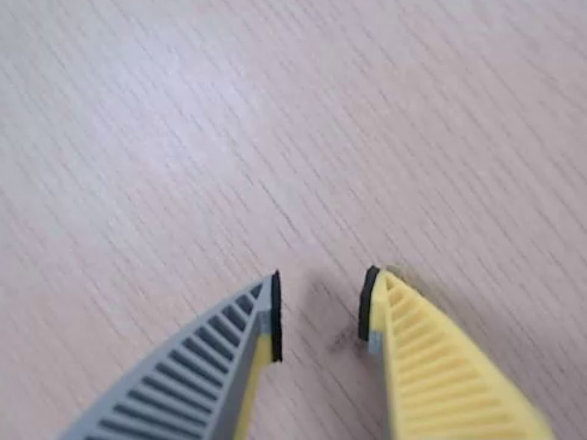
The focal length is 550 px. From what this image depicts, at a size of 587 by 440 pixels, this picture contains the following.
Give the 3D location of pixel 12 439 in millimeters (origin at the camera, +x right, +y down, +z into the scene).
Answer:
(-76, 59, 152)

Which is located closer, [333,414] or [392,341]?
[392,341]

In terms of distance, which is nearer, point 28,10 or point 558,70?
point 558,70

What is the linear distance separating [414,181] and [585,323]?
0.048 metres

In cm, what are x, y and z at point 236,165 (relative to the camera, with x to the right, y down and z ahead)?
(-1.4, -1.3, 13.2)

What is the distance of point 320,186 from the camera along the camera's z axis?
128 millimetres

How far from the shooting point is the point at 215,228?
0.441 feet

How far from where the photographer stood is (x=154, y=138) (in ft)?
0.445

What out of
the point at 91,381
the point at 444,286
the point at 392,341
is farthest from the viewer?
the point at 91,381

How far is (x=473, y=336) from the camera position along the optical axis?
0.124 meters

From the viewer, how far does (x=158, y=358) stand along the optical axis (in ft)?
0.310

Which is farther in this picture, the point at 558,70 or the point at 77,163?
the point at 77,163

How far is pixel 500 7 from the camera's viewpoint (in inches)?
4.58

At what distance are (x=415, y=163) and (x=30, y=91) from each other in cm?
9.8

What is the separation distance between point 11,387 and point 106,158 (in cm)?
6.8

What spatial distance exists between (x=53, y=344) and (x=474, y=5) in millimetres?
132

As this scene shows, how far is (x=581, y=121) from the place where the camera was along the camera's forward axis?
0.115 m

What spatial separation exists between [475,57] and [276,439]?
0.101m

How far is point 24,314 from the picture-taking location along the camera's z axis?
0.148m

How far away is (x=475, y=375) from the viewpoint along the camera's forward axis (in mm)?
92

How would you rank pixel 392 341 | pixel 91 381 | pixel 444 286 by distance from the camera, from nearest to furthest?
pixel 392 341, pixel 444 286, pixel 91 381

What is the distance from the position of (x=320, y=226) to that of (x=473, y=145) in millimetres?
39

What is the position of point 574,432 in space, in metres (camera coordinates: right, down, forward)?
(0.062, 0.047, 0.121)
